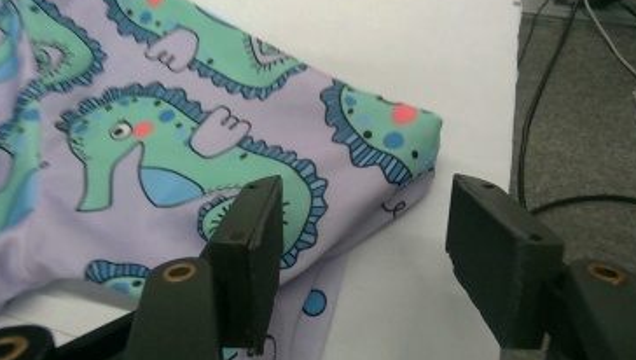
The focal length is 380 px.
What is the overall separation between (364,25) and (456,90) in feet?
0.177

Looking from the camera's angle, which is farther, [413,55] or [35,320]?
[413,55]

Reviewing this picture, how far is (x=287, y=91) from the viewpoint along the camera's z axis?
153mm

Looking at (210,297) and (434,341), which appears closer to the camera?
(210,297)

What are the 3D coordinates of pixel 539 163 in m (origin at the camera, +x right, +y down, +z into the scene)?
(0.434, -0.032, 0.727)

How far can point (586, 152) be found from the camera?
72.9 cm

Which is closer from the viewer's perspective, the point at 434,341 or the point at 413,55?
the point at 434,341

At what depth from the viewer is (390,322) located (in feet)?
0.393

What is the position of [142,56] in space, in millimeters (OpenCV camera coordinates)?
(-79, -55, 174)

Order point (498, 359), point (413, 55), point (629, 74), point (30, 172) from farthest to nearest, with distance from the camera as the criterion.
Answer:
point (629, 74) → point (413, 55) → point (30, 172) → point (498, 359)

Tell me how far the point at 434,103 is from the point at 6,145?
0.168 meters

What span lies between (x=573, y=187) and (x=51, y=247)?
811 mm

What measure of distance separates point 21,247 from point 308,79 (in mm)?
116

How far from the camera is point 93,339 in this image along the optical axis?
6.2cm

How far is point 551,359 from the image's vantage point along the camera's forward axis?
0.212 ft

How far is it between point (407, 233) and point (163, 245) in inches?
3.26

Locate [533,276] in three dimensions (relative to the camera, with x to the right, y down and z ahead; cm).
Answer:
(4.0, 1.8, 6.8)

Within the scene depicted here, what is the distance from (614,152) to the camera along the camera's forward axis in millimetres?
724

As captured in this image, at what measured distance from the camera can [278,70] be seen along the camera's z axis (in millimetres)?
159

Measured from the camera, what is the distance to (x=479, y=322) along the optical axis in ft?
0.381

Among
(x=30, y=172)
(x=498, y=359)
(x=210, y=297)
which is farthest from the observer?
(x=30, y=172)

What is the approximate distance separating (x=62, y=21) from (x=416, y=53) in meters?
0.162

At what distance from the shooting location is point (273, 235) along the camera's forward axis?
0.279ft
